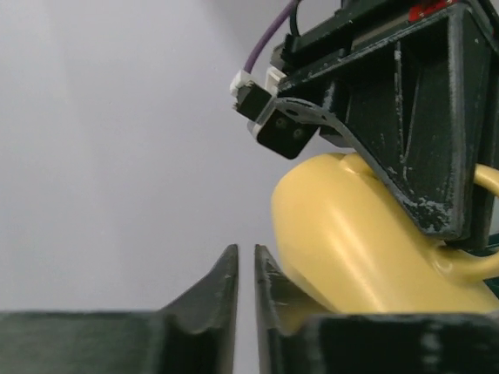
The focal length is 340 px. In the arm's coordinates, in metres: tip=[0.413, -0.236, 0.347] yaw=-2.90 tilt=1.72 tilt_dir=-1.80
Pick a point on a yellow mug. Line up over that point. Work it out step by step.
Yellow mug: pixel (354, 250)
Where the gripper would land: (310, 270)
Gap right in the picture: about 0.018 m
Gap up in the picture: about -0.009 m (measured parallel to the ground, though from here the point appears above the landing spot)
Picture right, in the arm's axes = (cos(yaw), sin(yaw)) = (cos(-2.90), sin(-2.90)) = (-0.971, -0.239)
Picture up, in the arm's axes = (-sin(yaw), cos(yaw)) = (0.239, -0.971)
Move = gap right * picture right + gap up * picture up = 0.018 * (-0.971, -0.239) + (-0.009) * (0.239, -0.971) = (-0.020, 0.004) m
Goal = tip + move = (0.413, -0.236) + (-0.020, 0.004) = (0.393, -0.232) m
Length of the move = sqrt((-0.020)^2 + 0.004^2) = 0.02040 m
Lined up before the move (within 0.02 m)? 0.02040 >= 0.02, so no
